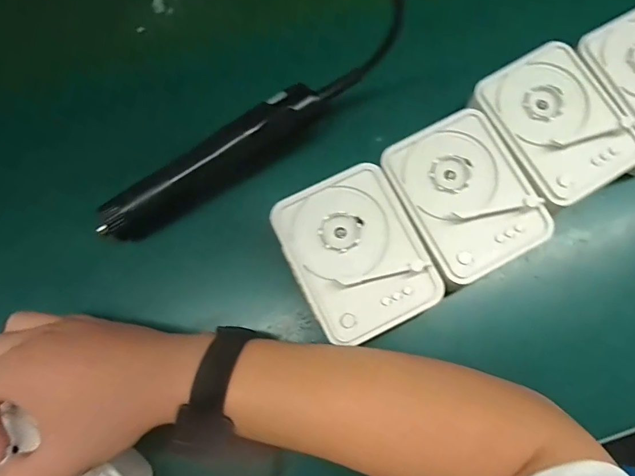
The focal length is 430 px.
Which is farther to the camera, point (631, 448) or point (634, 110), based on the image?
point (631, 448)

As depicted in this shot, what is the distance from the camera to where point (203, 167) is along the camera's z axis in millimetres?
367

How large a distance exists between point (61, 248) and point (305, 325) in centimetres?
51.9

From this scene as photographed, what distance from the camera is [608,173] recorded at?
33.2 cm

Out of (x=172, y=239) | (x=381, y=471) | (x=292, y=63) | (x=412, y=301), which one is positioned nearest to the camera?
(x=381, y=471)

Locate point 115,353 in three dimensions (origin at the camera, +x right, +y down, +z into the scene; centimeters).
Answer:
(-13.5, 8.0, 30.2)

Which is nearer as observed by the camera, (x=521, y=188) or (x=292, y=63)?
(x=521, y=188)

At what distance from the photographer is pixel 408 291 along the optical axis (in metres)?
0.32

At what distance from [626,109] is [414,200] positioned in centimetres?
19.4

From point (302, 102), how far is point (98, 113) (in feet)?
1.43

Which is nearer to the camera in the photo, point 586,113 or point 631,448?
point 586,113

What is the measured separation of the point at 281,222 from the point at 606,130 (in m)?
0.27

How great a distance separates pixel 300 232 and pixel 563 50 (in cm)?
27.2

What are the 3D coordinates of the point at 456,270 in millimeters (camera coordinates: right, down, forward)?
(108, 25, 319)

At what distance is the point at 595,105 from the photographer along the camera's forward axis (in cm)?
34.2

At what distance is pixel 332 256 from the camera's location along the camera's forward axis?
0.33 m

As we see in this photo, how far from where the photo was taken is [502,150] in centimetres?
33.8

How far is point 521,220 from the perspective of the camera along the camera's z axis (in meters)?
0.32

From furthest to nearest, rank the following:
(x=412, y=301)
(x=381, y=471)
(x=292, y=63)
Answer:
(x=292, y=63), (x=412, y=301), (x=381, y=471)

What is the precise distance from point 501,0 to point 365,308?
46.9 cm

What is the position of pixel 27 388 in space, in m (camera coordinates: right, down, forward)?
(-0.185, 0.098, 0.292)

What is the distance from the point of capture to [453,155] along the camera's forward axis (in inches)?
13.38

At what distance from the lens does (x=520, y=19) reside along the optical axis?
1.838 ft
